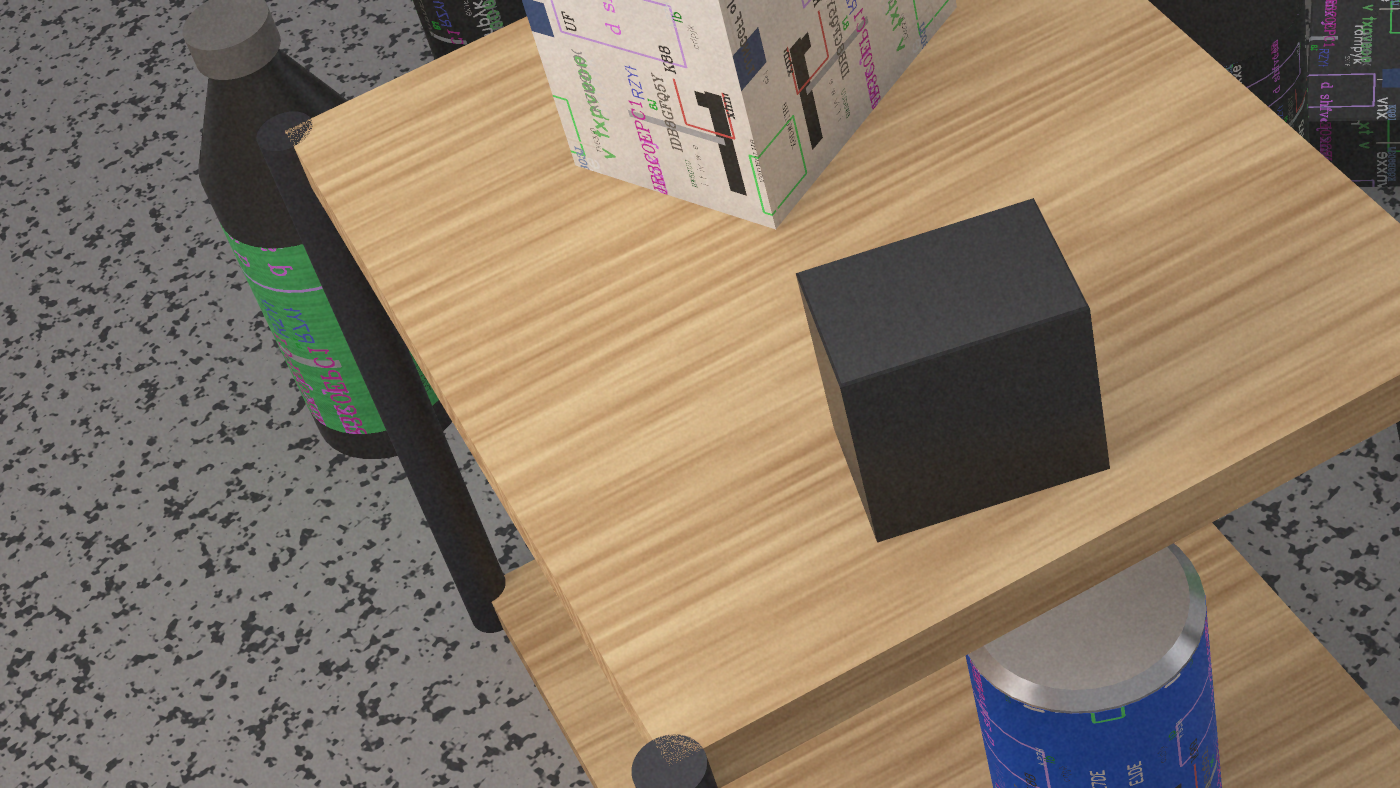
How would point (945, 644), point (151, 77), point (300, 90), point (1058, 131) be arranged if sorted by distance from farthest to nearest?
point (151, 77)
point (300, 90)
point (1058, 131)
point (945, 644)

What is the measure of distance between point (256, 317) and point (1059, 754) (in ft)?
1.532

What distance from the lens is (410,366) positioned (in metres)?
0.782

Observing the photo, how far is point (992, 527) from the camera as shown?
1.844 ft

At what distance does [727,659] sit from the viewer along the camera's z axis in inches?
21.74

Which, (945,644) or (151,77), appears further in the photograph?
(151,77)

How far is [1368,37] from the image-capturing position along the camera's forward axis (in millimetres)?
937

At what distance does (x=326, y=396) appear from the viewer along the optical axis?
0.921 metres

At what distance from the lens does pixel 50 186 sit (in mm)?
1097

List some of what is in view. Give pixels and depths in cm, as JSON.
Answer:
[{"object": "block", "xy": [957, 368], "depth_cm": 53.1}]

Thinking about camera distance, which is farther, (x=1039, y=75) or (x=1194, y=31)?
(x=1194, y=31)

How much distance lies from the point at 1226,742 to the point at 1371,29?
12.47 inches

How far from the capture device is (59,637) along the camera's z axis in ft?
3.002

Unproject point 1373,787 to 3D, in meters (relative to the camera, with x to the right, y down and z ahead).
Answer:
(0.203, 0.119, 0.743)

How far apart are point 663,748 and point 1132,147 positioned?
0.209 metres

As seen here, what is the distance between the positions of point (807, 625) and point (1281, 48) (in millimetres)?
321

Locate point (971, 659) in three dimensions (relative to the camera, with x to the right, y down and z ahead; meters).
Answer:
(0.073, 0.071, 0.660)

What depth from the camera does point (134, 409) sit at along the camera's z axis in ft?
3.246
